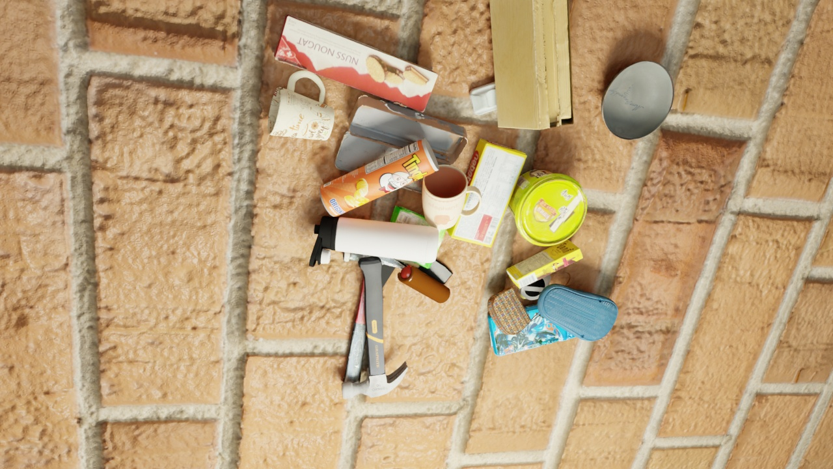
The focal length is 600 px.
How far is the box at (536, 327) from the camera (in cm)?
132.7
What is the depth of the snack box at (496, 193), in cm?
117.1
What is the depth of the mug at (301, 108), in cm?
102.2
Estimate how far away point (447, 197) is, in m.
1.066
